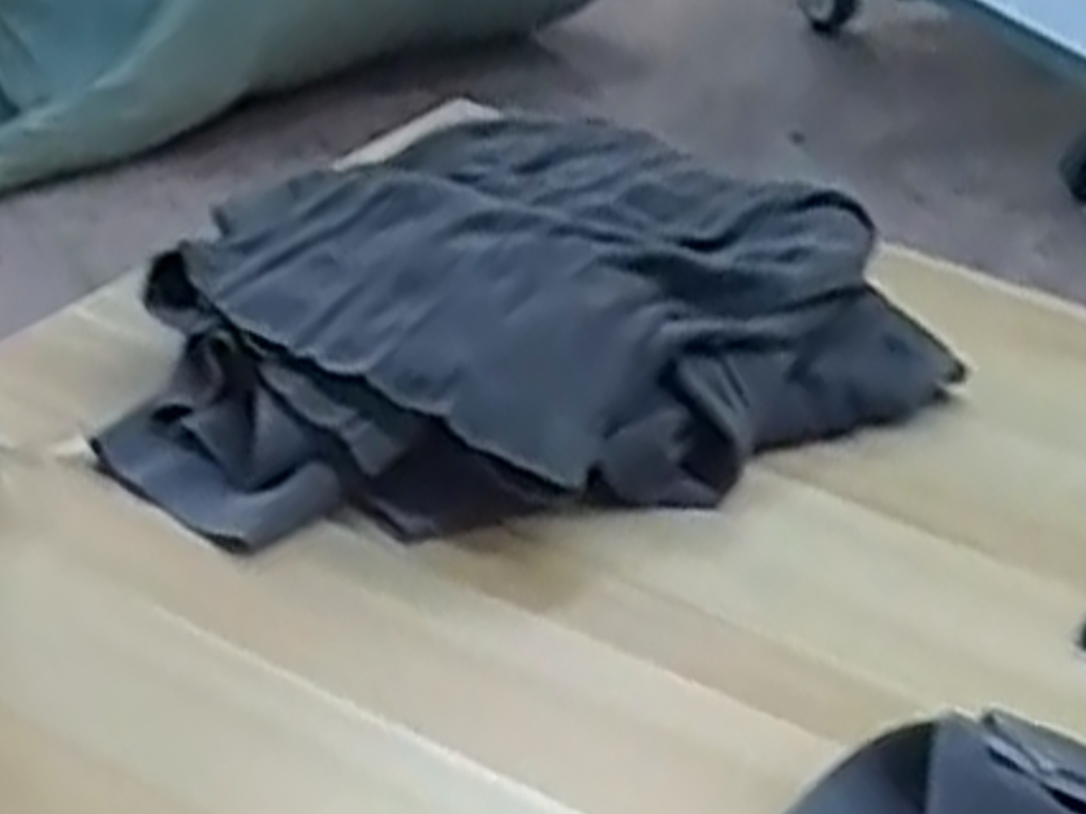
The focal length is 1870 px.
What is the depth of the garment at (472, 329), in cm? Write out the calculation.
Opposite edges: (91, 450), (952, 351)
Actual span ≈ 37.5 cm
Apparent span = √((952 − 91)² + (450 − 351)²) = 867 px
Depth = focal length × actual span ÷ apparent span = 1870 × 37.5 ÷ 867 = 80.9 cm
